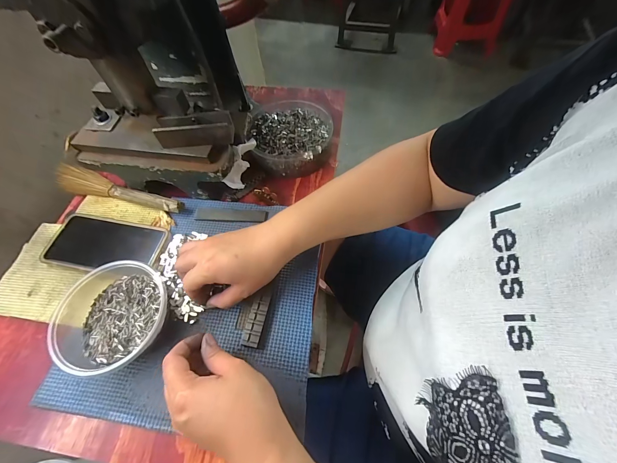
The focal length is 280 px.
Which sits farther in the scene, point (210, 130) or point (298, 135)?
point (298, 135)

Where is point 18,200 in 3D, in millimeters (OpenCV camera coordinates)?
(-513, -56, 493)

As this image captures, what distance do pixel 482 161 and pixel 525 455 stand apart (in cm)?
20.6

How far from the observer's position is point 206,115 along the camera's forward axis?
1.139ft

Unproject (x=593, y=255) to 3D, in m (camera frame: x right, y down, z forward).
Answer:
(0.159, 0.014, 0.155)

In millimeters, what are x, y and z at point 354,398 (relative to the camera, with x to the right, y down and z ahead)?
(69, 251, 420)

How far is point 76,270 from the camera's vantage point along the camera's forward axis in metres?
0.36

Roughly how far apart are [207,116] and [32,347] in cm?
34.5

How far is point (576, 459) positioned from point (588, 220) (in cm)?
12.2

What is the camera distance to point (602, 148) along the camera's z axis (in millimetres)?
162

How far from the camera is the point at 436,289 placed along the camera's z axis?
22.4cm

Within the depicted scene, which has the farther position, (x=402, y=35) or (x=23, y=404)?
(x=402, y=35)

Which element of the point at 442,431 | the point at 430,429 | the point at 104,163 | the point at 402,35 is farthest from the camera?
the point at 402,35

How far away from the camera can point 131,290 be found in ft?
1.04

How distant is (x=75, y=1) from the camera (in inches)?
9.22

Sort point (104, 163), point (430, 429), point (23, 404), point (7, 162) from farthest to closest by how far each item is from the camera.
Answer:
point (7, 162)
point (104, 163)
point (23, 404)
point (430, 429)

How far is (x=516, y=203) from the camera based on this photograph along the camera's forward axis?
189 millimetres

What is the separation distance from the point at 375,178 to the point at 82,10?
304mm

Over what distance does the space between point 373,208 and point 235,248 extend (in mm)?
159

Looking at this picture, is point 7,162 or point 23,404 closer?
point 23,404

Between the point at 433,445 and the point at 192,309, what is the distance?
26.7cm

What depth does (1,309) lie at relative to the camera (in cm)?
34.6

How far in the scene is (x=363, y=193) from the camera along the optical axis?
0.31 metres
